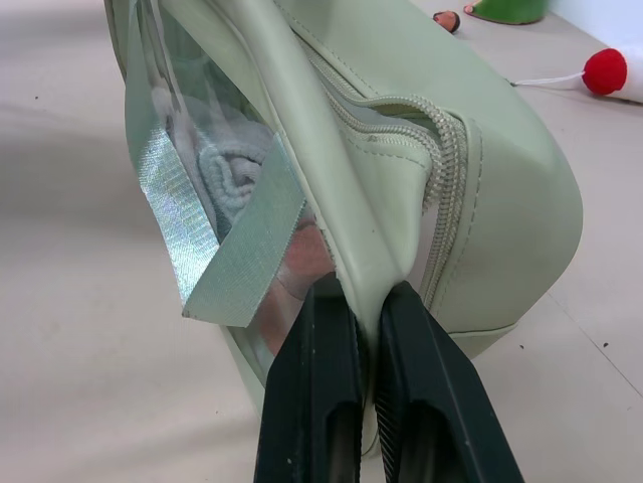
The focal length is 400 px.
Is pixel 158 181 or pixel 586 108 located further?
pixel 586 108

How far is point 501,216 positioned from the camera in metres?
0.097

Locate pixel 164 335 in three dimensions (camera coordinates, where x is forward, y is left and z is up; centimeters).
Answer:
(20.6, 8.0, -4.8)

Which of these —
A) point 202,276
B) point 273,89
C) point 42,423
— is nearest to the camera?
point 273,89

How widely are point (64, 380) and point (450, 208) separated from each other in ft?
0.633

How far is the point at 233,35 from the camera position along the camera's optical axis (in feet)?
0.342

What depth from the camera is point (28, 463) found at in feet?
0.539

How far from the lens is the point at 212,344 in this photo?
0.206 metres

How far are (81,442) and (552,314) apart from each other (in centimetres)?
25.6

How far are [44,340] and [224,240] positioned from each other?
147 mm

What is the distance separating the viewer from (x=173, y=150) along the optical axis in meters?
0.155

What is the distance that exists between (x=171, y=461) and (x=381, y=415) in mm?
142

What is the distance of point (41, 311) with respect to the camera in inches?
8.13

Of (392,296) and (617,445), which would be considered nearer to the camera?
(392,296)

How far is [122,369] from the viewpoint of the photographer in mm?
193

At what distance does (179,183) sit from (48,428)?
12.5 centimetres

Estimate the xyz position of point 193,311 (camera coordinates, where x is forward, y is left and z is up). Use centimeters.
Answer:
(12.4, 3.9, -2.1)

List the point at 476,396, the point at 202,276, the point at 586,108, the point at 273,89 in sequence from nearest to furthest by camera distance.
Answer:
the point at 476,396, the point at 273,89, the point at 202,276, the point at 586,108

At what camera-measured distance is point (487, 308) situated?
0.120 metres

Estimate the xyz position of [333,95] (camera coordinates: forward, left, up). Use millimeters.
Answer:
(106, -4, 40)

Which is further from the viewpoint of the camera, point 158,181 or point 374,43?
point 158,181

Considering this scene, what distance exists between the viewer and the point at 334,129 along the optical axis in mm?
85

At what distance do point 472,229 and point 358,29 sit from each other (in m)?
0.066
